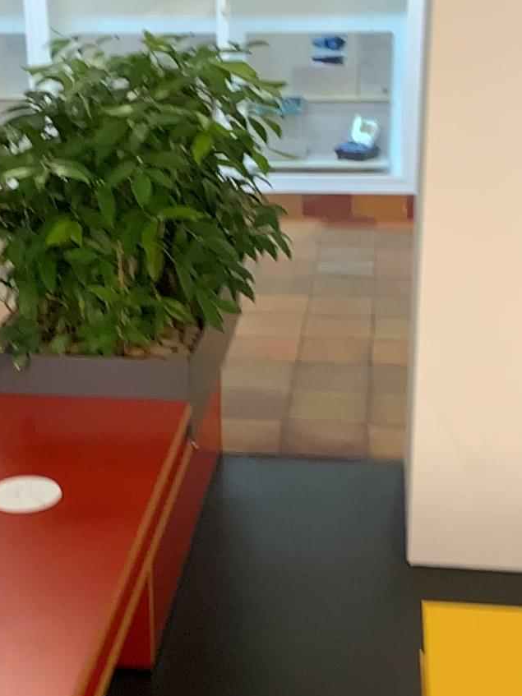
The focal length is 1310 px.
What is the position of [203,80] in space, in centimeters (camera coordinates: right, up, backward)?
(-14, 64, -313)

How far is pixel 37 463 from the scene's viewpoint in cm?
264

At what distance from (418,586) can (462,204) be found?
2.91 feet

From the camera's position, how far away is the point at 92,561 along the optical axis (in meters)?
2.28

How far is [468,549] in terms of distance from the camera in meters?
3.10

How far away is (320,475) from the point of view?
3.63 meters

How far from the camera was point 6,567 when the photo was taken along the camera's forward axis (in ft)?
7.38

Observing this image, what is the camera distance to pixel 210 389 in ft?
10.7

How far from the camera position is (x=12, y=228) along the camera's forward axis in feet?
9.83

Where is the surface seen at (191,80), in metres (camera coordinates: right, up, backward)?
(-0.17, 0.64, -3.13)

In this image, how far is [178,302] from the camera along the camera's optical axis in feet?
10.0

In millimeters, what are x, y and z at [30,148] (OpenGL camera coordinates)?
(-520, 451, -2934)

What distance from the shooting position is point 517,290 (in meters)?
2.90
